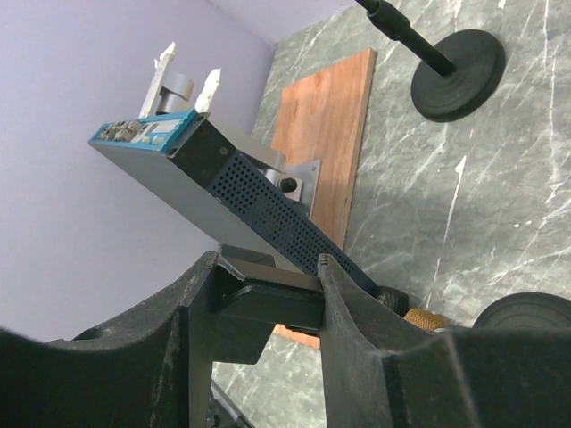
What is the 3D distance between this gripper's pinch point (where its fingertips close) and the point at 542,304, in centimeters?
28.1

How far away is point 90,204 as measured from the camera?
2.335ft

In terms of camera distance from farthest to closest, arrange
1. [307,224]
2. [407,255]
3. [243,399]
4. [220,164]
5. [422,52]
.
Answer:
[243,399] > [407,255] > [422,52] > [307,224] > [220,164]

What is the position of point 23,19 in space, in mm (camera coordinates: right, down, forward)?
(-430, -319, 626)

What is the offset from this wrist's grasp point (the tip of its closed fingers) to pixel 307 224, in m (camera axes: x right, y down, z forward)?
(0.026, -0.008, 0.221)

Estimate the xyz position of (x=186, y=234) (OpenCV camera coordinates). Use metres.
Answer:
(-0.209, 0.044, 0.821)

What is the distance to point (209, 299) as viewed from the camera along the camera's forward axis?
0.112m

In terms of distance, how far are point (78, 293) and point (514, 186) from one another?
28.28 inches

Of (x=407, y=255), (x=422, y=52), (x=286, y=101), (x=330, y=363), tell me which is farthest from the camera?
(x=286, y=101)

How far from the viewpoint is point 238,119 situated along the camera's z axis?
85.9 cm

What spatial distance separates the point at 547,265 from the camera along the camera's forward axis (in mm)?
332

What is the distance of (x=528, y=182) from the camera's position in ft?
1.186

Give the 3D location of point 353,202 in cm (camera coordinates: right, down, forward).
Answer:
(9.4, -1.6, 53.7)

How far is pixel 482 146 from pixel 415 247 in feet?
0.425

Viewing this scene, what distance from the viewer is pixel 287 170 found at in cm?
65.2

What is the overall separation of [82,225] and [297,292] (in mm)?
694

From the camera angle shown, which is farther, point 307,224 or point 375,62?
point 375,62

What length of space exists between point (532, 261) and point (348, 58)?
17.01 inches

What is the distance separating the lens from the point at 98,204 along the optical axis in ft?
2.360

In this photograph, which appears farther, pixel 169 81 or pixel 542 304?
pixel 169 81

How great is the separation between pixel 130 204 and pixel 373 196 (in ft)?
1.577

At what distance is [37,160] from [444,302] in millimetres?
670

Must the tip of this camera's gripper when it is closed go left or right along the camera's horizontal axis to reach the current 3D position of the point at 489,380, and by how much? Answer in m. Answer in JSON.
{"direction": "right", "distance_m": 0.022}

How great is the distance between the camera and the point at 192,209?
0.536 meters

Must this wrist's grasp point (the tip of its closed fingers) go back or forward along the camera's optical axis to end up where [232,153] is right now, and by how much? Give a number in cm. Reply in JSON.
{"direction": "forward", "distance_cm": 16.6}

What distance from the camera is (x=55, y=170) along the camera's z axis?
0.674 metres
